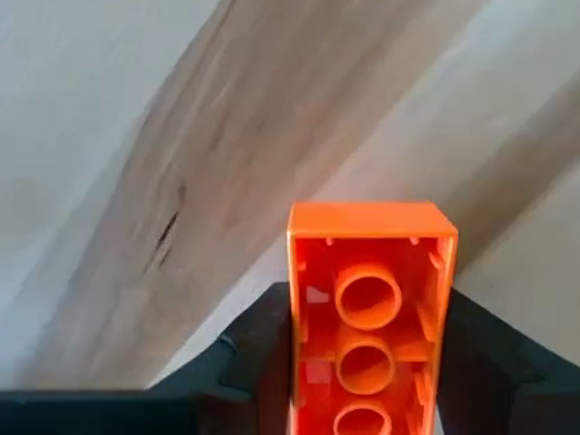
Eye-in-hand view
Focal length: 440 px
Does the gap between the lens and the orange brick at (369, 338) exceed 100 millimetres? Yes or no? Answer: No
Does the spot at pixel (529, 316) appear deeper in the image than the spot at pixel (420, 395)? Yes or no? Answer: Yes
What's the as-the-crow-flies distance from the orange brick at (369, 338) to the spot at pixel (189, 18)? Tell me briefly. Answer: About 78 millimetres apart.
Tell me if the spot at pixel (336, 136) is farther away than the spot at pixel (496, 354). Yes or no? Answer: Yes
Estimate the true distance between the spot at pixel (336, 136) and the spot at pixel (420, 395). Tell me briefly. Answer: Somewhere around 60 millimetres.
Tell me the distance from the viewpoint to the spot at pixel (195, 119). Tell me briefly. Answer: Around 104 millimetres.
